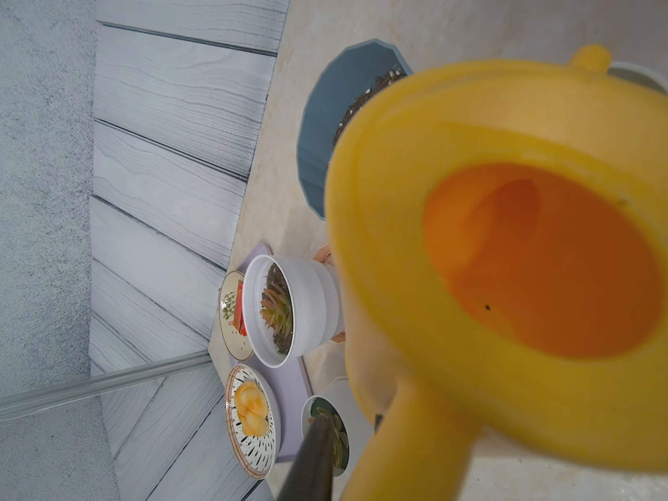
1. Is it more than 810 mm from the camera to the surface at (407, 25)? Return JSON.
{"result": false}
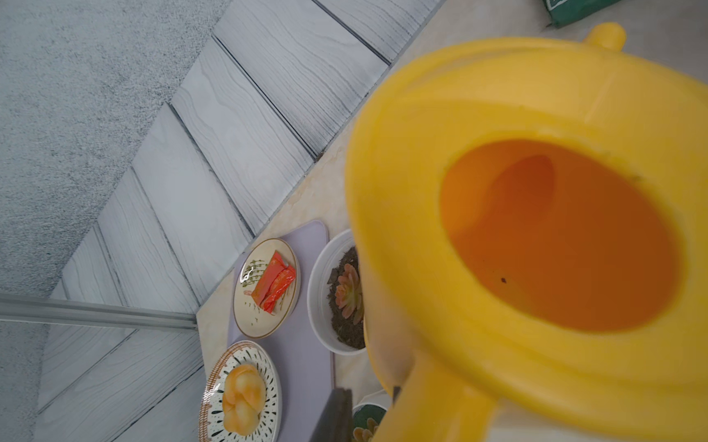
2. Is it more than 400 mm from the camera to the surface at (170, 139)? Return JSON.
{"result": true}
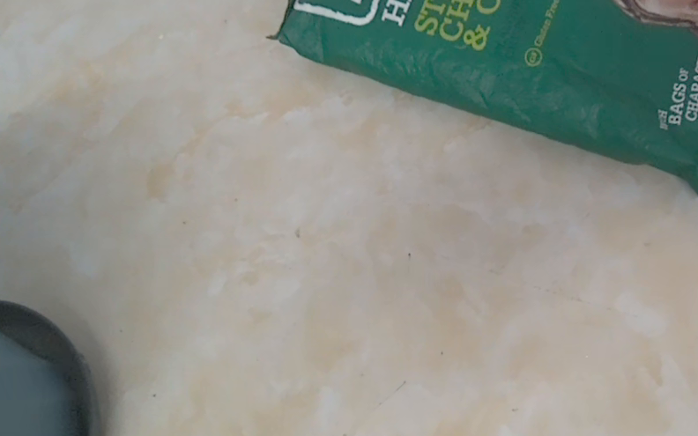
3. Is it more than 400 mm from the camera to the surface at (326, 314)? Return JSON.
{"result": false}
